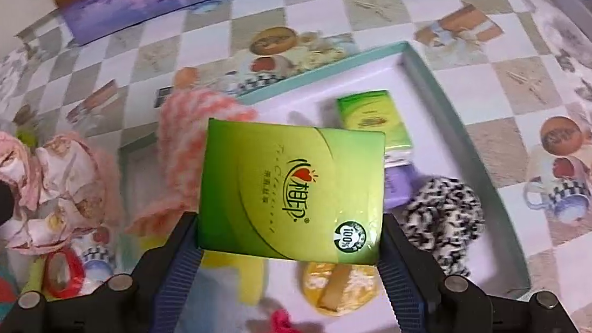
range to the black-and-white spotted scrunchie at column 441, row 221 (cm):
20
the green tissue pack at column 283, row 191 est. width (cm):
6
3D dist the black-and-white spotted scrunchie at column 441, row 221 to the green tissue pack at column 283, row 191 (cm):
14
